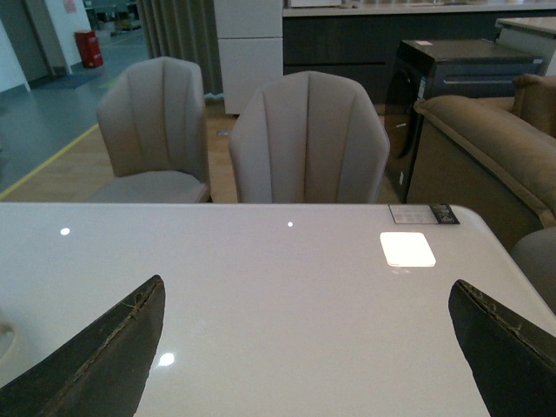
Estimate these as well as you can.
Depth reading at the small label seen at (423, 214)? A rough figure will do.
About 31in from the camera.

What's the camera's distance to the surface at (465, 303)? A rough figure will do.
Around 4in.

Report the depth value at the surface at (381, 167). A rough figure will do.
Roughly 37in from the viewpoint.

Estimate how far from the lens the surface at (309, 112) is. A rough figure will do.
40in from the camera.

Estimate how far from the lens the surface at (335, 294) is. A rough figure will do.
23in or so.

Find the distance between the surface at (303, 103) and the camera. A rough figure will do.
Approximately 39in.

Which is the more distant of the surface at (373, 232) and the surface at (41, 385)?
The surface at (373, 232), it's more distant.

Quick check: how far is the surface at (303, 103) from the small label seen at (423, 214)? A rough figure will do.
About 18in apart.

